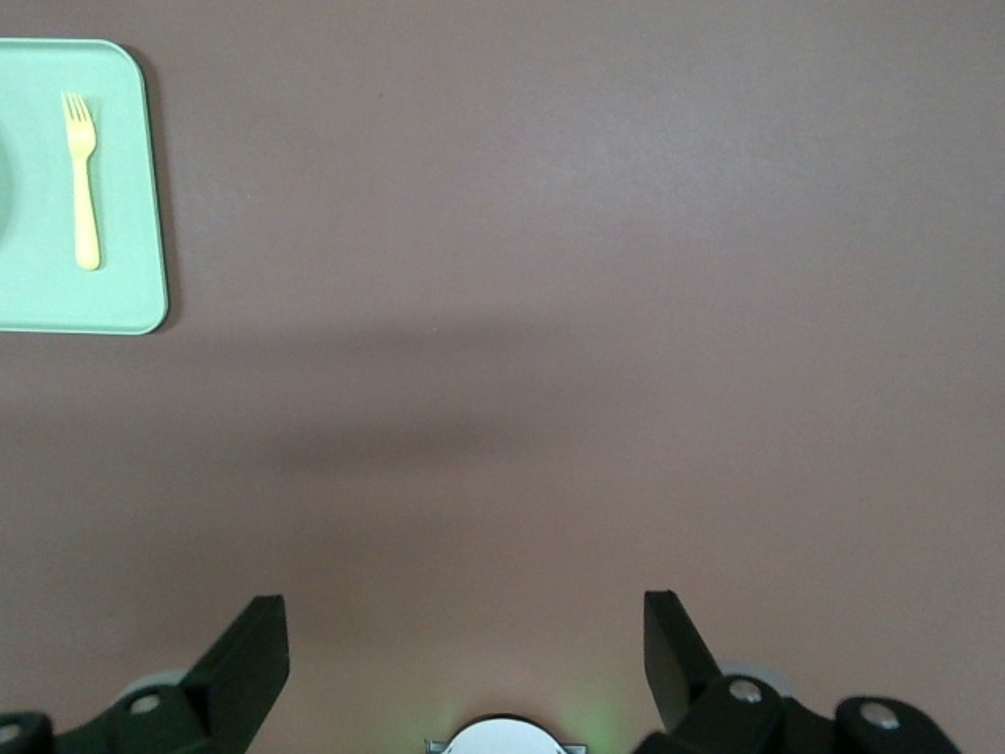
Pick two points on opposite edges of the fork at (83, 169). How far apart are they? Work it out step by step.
True size ≈ 15.9 cm
Opposite edges: (78, 95), (92, 271)
Size in the image = √((92 − 78)² + (271 − 95)²) = 177 px
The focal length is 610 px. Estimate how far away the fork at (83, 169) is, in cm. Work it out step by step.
Depth = focal length × true size / size in the image = 610 × 15.9 / 177 = 54.8 cm
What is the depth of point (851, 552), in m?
0.611
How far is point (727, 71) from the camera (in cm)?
51.8
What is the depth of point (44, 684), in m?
0.717
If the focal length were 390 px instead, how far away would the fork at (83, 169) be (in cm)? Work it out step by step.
Depth = focal length × true size / size in the image = 390 × 15.9 / 177 = 35.0 cm
